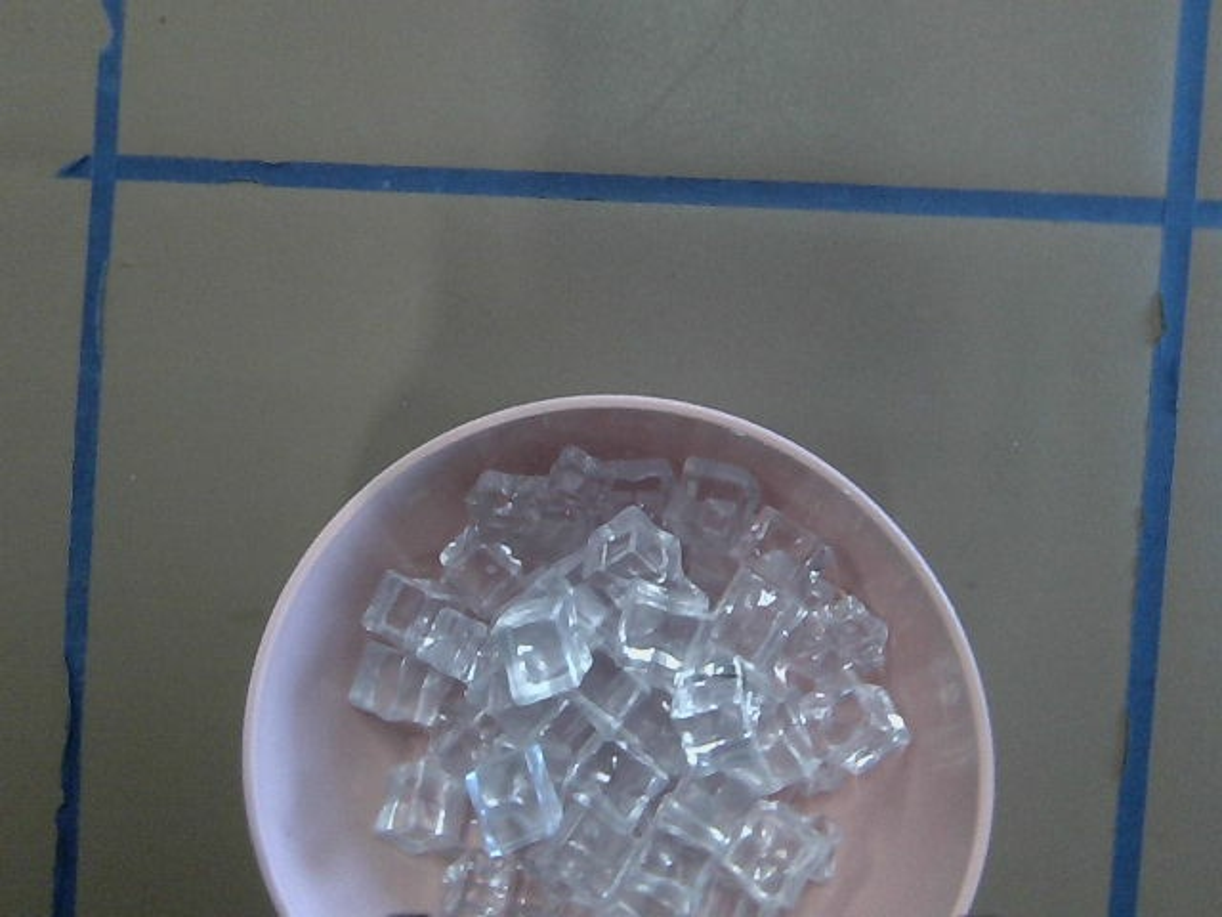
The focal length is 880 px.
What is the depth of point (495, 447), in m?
0.259
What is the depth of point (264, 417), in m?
0.344
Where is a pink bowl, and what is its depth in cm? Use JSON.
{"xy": [913, 820], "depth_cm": 26.2}
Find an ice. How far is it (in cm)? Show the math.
Position in the image: (422, 816)
Endpoints: (410, 853), (438, 766)
Span in the image = √((438 − 410)² + (853 − 766)²) = 91 px
Physical span ≈ 2.9 cm
Distance = focal length × physical span / span in the image = 880 × 2.9 / 91 = 28.0 cm
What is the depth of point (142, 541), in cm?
34.9
